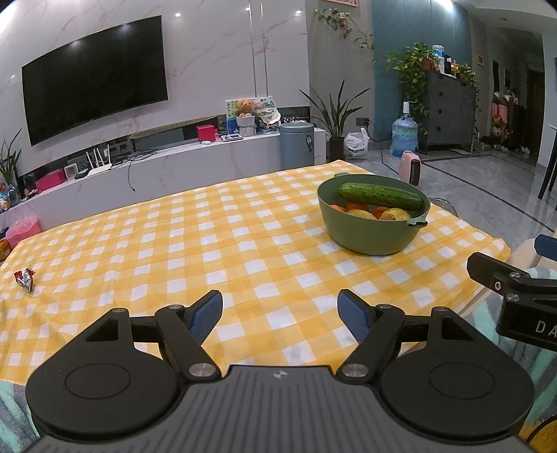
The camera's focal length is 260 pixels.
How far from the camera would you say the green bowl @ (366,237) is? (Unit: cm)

35.5 cm.

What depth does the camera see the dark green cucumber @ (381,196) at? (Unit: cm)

41.4 cm.

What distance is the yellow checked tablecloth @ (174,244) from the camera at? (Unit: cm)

46.2 cm.

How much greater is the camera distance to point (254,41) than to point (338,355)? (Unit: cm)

137.0 cm.

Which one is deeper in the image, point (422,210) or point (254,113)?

Point (254,113).

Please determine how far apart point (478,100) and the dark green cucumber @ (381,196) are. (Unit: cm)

349.4 cm.

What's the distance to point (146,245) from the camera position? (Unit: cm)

46.1 cm.

